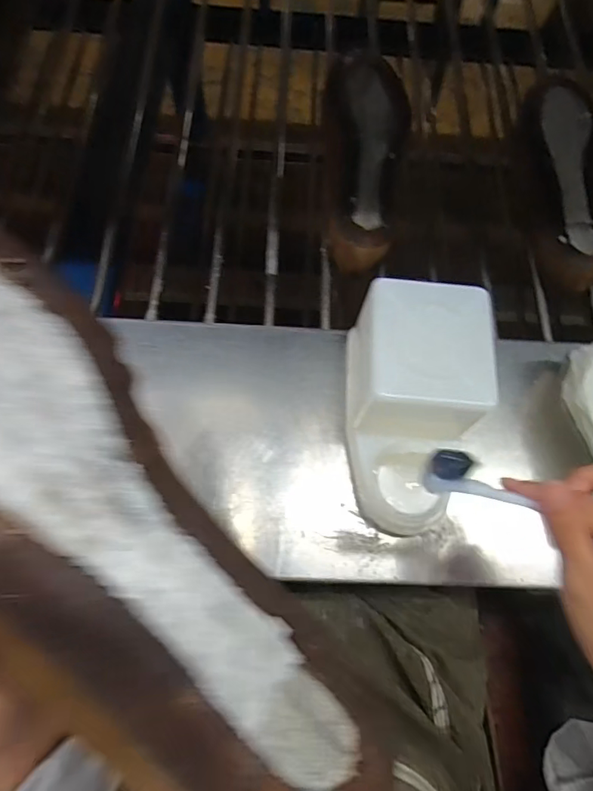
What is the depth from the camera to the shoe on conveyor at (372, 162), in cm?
55.8
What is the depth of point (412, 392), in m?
0.33
